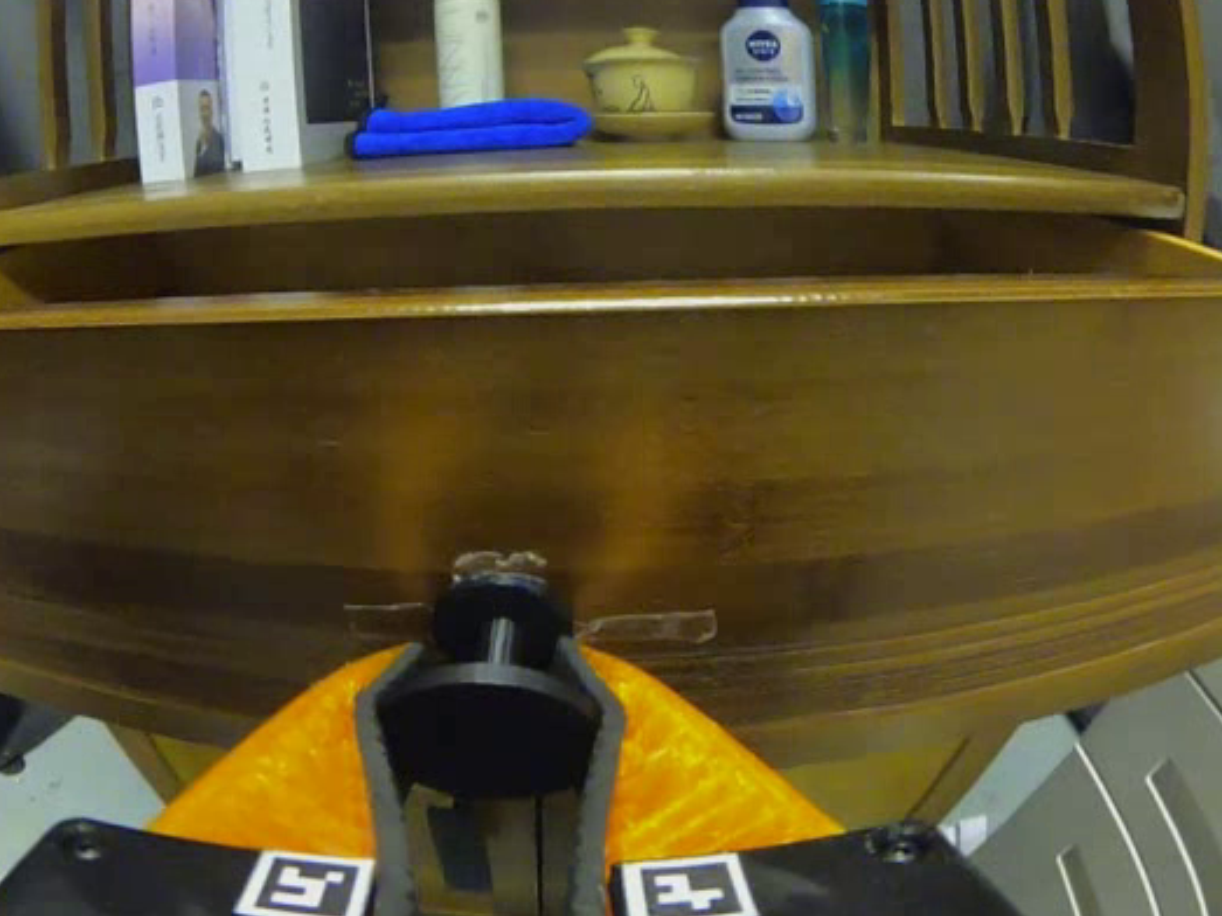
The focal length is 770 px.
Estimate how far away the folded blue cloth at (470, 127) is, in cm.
43.6
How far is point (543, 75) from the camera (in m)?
0.538
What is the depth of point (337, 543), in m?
0.144
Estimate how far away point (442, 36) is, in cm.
45.1
